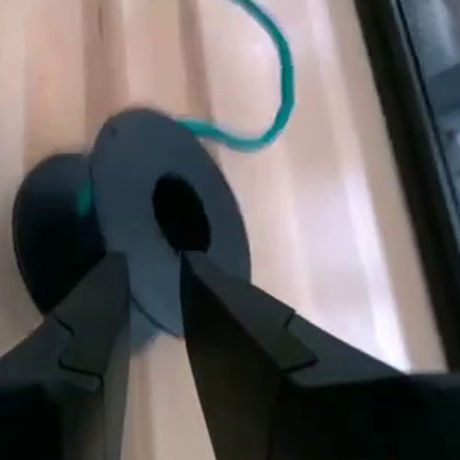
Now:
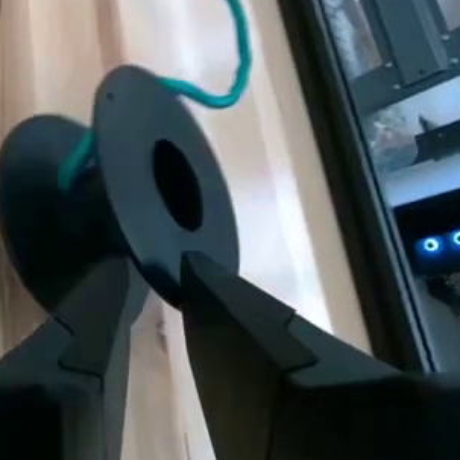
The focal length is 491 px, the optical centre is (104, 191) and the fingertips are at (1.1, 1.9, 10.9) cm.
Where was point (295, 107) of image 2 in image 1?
[369, 106]
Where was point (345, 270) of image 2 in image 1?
[418, 274]
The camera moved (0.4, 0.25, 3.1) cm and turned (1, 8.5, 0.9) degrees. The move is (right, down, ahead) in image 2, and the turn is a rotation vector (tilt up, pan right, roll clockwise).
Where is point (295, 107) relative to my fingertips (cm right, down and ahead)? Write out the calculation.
In image 1: (369, 106)
Lens distortion: small, but the shift is too small to rely on once the turn is undone
Depth by eye ≈ 27.3 cm
Right of the camera = (x − centre x) × depth / focal length = (295 − 104) × 27.3 / 491 = 10.6 cm
Down from the camera = (y − centre y) × depth / focal length = (107 − 191) × 27.3 / 491 = -4.7 cm
From the fingertips = (right, down, depth) − fingertips = (10.6, -4.7, 27.3) − (1.1, 1.9, 10.9) = (9.5, -6.6, 16.4) cm
Between the fingers? no
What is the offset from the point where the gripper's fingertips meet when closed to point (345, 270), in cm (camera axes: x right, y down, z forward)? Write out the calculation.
In image 1: (418, 274)
Lens distortion: small
With the camera's turn undone = (418, 274) rotated by (-1, -8.5, -0.9) degrees = (326, 272)
Parallax in x = 326 − 345 = -19 px
Pixels from centre = 326 − 104 = 222 px
Depth = (focal length × move right − pixels from centre × move ahead) / parallax = (491 × 0.4 − 222 × 3.1) / (-19) = (196.4 − 688.2) / (-19) = -491.8 / (-19) = 25.9 cm
Right of the camera = (x − centre x) × depth / focal length = (345 − 104) × 25.9 / 491 = 12.7 cm
Down from the camera = (y − centre y) × depth / focal length = (270 − 191) × 25.9 / 491 = 4.2 cm
From the fingertips = (right, down, depth) − fingertips = (12.7, 4.2, 25.9) − (1.1, 1.9, 10.9) = (11.6, 2.3, 15.0) cm
Between the fingers? no
